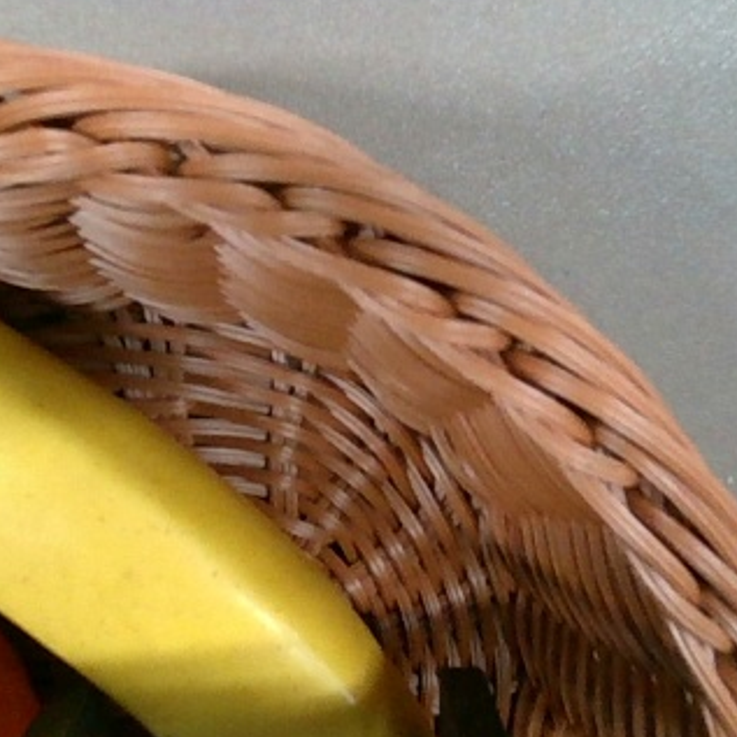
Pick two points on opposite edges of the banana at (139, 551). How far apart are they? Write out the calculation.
Real span ≈ 3.6 cm
Opposite edges: (46, 644), (215, 477)
Span in the image = sqrt((215 - 46)^2 + (644 - 477)^2) = 238 px
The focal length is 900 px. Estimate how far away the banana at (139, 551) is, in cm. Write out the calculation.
Depth = focal length * real span / span in the image = 900 * 3.6 / 238 = 13.6 cm
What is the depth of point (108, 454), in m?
0.133
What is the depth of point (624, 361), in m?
0.112
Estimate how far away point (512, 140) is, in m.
0.164
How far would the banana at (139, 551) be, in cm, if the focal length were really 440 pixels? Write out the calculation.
Depth = focal length * real span / span in the image = 440 * 3.6 / 238 = 6.7 cm
